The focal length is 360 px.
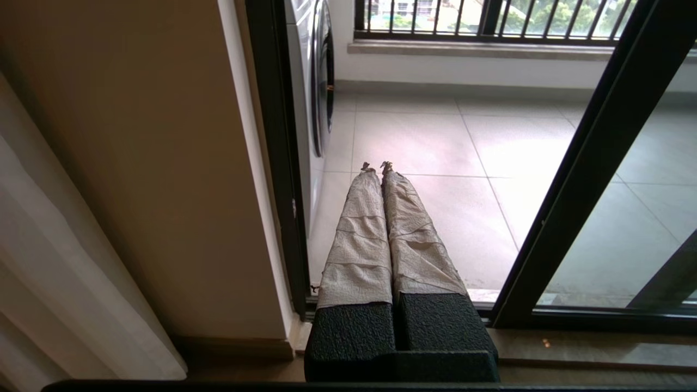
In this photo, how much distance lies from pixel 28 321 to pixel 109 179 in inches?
7.99

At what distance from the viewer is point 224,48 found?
386mm

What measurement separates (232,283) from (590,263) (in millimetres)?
1215

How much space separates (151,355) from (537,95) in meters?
2.254

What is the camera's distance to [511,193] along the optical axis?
1.476 metres

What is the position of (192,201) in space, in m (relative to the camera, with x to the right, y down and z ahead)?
(-0.240, 0.000, 0.526)

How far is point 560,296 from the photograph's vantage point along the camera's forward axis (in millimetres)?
1136

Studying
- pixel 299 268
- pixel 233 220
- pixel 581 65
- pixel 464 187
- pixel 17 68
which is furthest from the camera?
pixel 581 65

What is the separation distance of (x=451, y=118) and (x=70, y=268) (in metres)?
1.770

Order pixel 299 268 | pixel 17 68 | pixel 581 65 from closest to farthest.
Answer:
pixel 17 68 < pixel 299 268 < pixel 581 65

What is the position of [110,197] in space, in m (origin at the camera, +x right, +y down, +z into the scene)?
(-0.350, -0.005, 0.503)

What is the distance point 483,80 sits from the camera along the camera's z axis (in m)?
2.132

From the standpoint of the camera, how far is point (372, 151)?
166.9 cm

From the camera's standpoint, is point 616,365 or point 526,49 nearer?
point 616,365

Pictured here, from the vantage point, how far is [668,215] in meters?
1.386

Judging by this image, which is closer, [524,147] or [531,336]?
[531,336]

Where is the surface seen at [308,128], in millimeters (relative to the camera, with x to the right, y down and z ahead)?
(-108, -183, 886)

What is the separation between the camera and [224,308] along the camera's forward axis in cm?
72.3

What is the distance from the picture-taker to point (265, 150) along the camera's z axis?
57.1 centimetres

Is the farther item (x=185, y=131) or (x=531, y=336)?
(x=531, y=336)

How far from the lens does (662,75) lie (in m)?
0.514

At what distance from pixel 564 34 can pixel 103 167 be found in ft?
8.410

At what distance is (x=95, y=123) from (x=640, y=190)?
189.7cm
